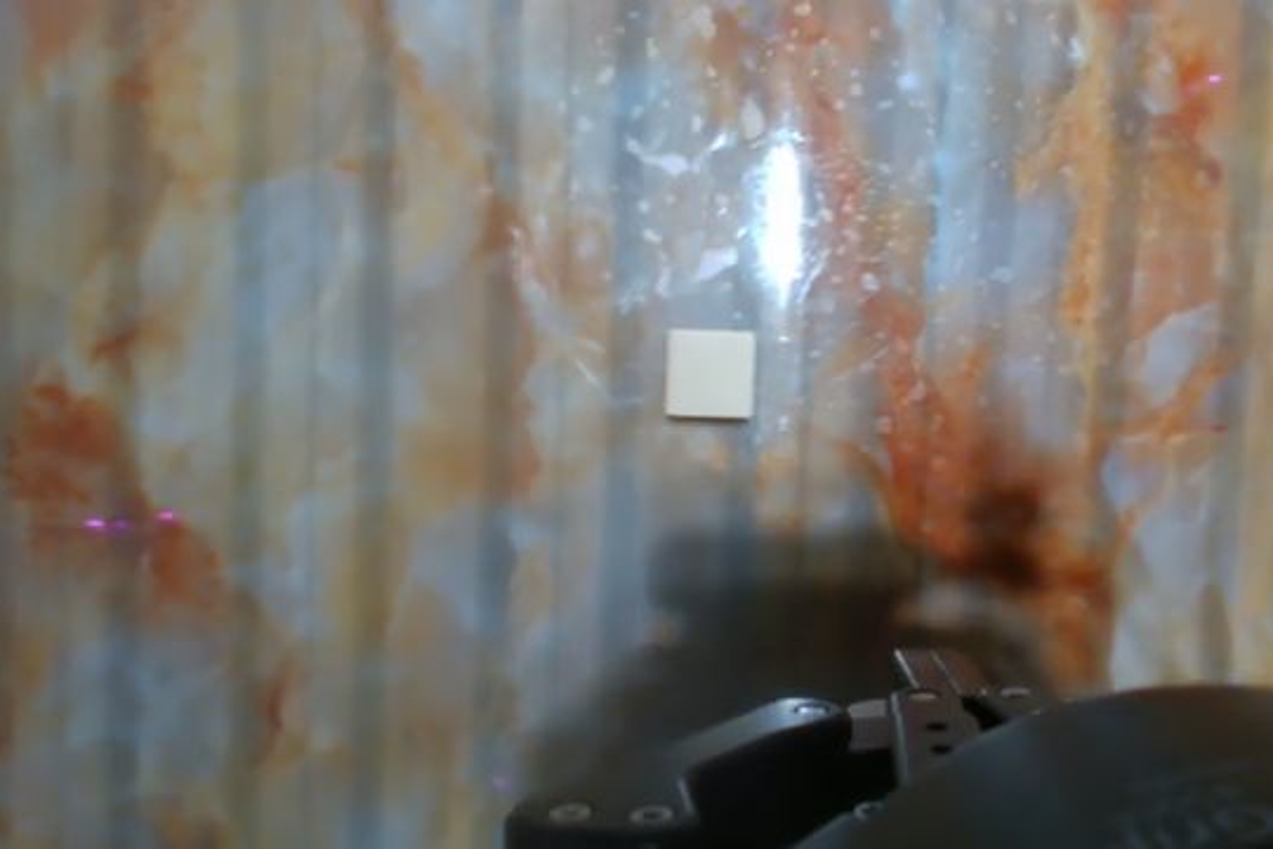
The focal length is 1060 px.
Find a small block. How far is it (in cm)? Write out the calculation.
Location: (708, 364)
Edge pixels: (709, 418), (712, 331)
Span in the image = sqrt((712 - 709)^2 + (418 - 331)^2) = 87 px
True span ≈ 3.0 cm
Depth = focal length * true span / span in the image = 1060 * 3.0 / 87 = 36.6 cm
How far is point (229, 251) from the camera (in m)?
0.388
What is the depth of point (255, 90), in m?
0.385
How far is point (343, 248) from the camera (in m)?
0.389
